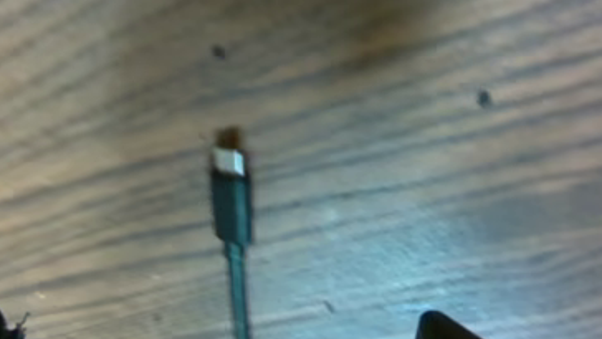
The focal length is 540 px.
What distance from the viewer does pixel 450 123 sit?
0.470ft

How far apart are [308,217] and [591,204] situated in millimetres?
73

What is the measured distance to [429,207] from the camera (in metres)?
0.153

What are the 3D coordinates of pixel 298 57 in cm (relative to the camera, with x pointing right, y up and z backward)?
(-0.1, 2.9, -13.6)

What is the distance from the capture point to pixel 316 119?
0.143m

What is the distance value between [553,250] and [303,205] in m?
0.068

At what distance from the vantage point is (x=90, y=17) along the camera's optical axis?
132mm

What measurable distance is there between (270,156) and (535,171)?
2.68 inches

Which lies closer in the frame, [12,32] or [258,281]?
[12,32]

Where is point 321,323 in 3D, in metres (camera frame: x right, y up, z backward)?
(0.006, -0.047, -0.169)

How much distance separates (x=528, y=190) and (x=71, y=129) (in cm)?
12.5

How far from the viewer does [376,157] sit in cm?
14.7

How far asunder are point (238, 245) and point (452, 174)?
0.061 metres

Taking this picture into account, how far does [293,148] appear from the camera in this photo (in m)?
0.146

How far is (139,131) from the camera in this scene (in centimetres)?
14.5

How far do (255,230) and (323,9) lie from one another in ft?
0.213

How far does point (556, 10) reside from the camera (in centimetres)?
13.2

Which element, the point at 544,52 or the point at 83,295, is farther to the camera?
the point at 83,295

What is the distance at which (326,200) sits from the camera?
152 mm

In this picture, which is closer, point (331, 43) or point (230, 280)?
point (331, 43)

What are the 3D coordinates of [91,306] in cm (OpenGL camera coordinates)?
(-6.8, -4.5, -16.9)
